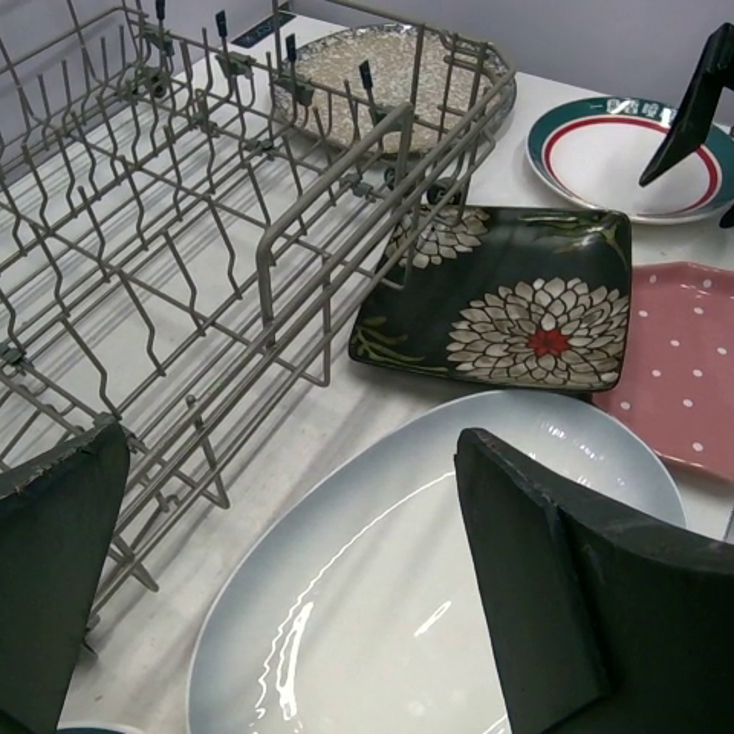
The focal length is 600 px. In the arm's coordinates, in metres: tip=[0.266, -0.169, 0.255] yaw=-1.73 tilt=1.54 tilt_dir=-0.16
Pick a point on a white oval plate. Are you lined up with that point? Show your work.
White oval plate: at (346, 627)
Going straight down, the gripper lands at: (322, 661)
Error right in the picture ≈ 0.014 m
Error up in the picture ≈ 0.018 m
Picture right, in the arm's axes = (cos(yaw), sin(yaw)) = (cos(-1.73), sin(-1.73)) = (-0.159, -0.987)
Picture up, in the arm's axes = (-sin(yaw), cos(yaw)) = (0.987, -0.159)
Move = error right * picture right + error up * picture up = 0.014 * (-0.159, -0.987) + 0.018 * (0.987, -0.159) = (0.016, -0.017) m
Goal = tip + move = (0.266, -0.169) + (0.016, -0.017) = (0.282, -0.186) m
Length of the move = sqrt(0.016^2 + (-0.017)^2) = 0.023 m
Lined up (within 0.02 m)? 0.023 >= 0.02, so no
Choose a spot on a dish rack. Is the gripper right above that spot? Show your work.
Dish rack: at (142, 256)
Going straight down, the gripper lands at: (322, 661)
Error right in the picture ≈ -0.158 m
Error up in the picture ≈ 0.334 m
Picture right, in the arm's axes = (cos(yaw), sin(yaw)) = (cos(-1.73), sin(-1.73)) = (-0.159, -0.987)
Picture up, in the arm's axes = (-sin(yaw), cos(yaw)) = (0.987, -0.159)
Move = error right * picture right + error up * picture up = -0.158 * (-0.159, -0.987) + 0.334 * (0.987, -0.159) = (0.355, 0.103) m
Goal = tip + move = (0.266, -0.169) + (0.355, 0.103) = (0.621, -0.066) m
Length of the move = sqrt(0.355^2 + 0.103^2) = 0.370 m
Lined up (within 0.02 m)? 0.370 >= 0.02, so no
